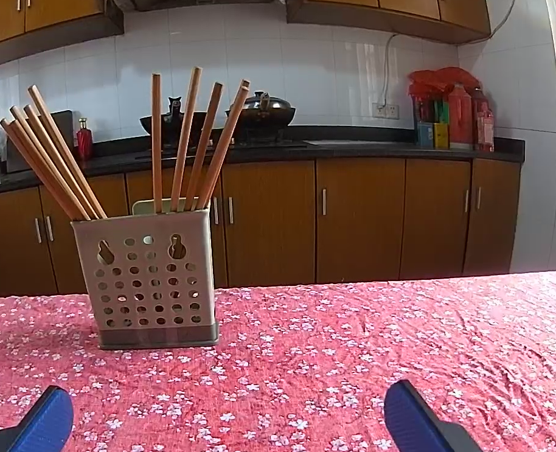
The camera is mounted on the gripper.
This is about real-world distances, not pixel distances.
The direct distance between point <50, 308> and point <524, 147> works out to seven feet.
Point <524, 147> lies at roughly five feet from the camera.
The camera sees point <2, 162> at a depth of five feet.
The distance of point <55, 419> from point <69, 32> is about seven feet.
